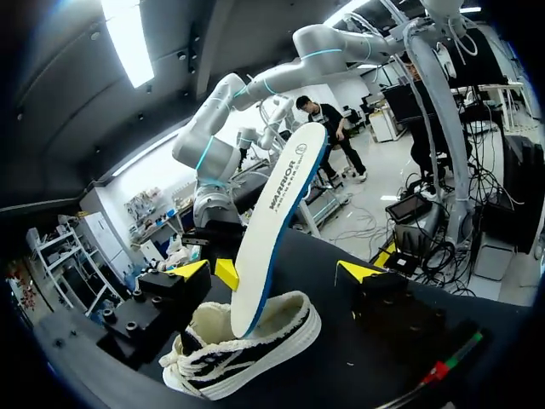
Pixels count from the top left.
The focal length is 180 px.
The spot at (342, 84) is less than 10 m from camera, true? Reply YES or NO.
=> YES.
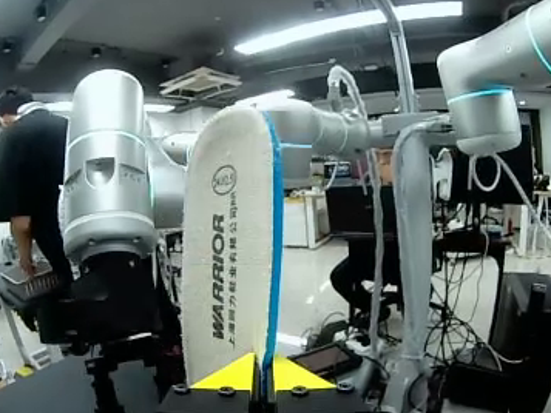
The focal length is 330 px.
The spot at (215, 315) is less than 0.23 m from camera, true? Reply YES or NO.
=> YES.
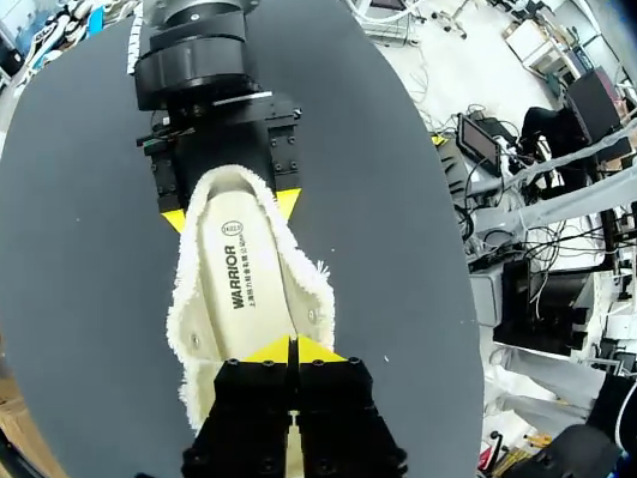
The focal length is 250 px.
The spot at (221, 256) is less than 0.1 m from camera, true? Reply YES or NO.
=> NO.
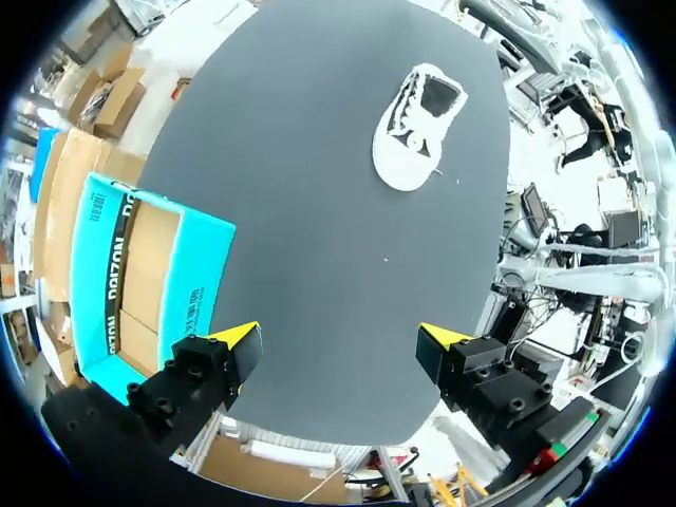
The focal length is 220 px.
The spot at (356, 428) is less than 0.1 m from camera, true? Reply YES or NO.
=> NO.
